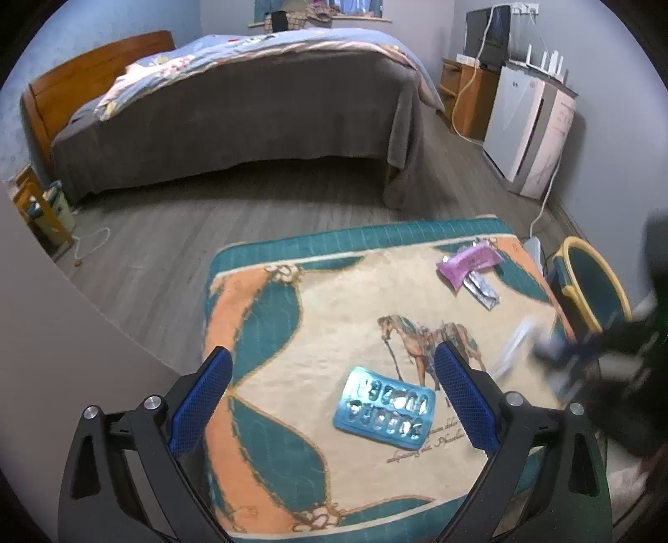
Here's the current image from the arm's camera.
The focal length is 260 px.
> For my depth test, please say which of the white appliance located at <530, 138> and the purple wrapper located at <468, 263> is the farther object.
the white appliance
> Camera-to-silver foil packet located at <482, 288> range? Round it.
~31 cm
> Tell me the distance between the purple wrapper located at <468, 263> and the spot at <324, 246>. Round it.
~21 cm
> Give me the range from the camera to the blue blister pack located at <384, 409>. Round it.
~23 cm
